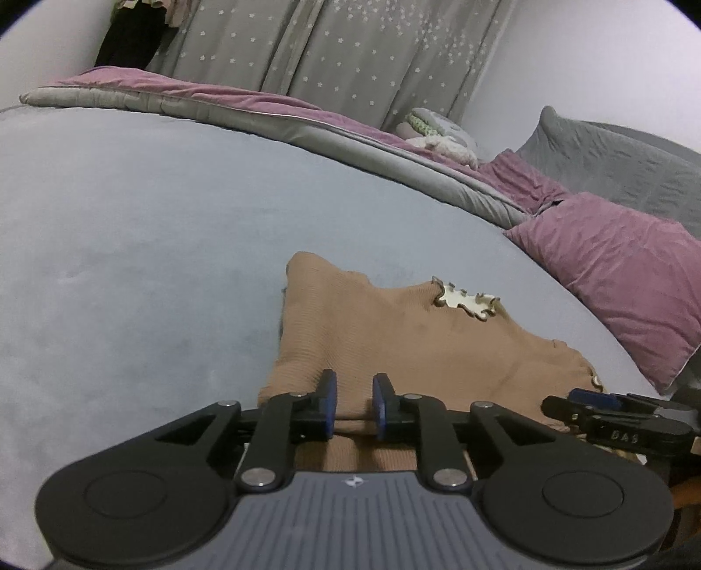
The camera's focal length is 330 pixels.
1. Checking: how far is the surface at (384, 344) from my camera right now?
0.212 m.
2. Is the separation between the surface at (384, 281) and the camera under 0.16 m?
No.
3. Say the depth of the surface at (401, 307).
0.276 m.
